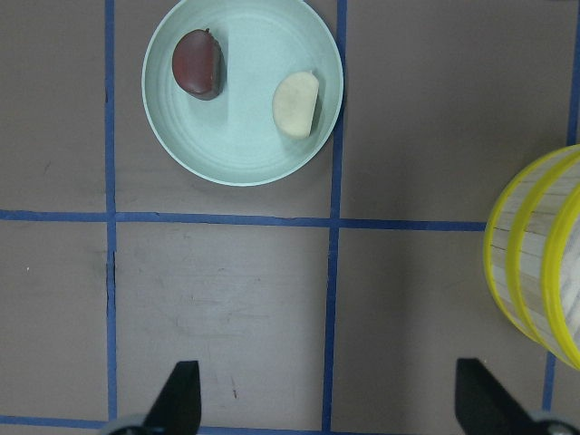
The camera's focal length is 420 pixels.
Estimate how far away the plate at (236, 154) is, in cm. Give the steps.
Physical span ≈ 19.9 cm
Opposite edges: (142, 93), (343, 93)
Span in the image = 343 - 142 = 201 px
Depth = focal length * physical span / span in the image = 420 * 19.9 / 201 = 41.6 cm
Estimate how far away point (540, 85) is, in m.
0.427
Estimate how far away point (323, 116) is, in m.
0.426
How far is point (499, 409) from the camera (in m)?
0.114
